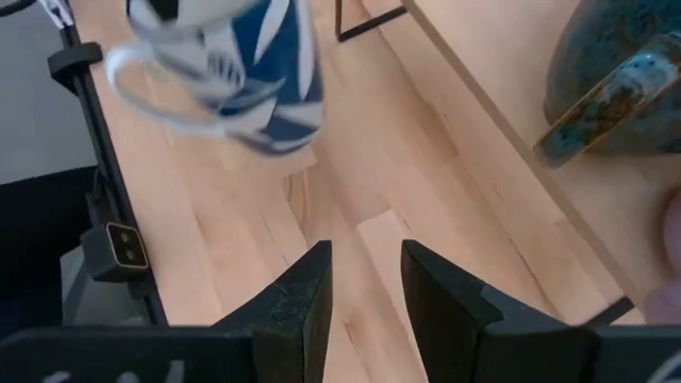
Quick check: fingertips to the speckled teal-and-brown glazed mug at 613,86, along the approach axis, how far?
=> 2.3 centimeters.
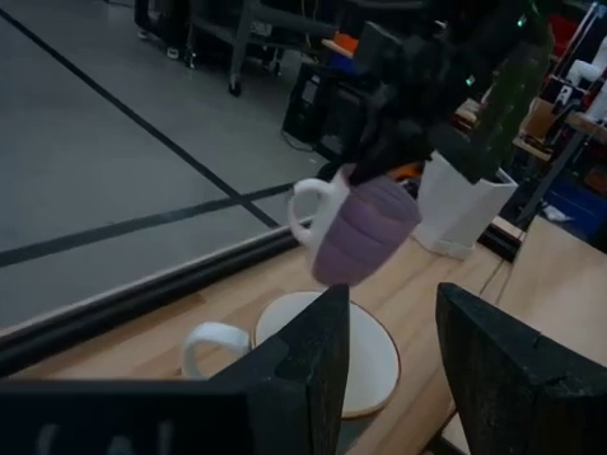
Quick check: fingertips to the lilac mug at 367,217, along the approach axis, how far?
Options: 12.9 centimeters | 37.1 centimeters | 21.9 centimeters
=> 21.9 centimeters
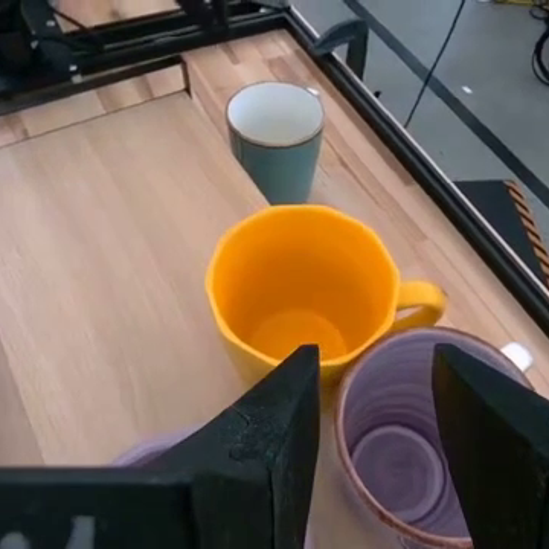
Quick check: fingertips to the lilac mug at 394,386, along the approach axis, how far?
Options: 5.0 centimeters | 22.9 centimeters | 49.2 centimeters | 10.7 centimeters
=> 10.7 centimeters
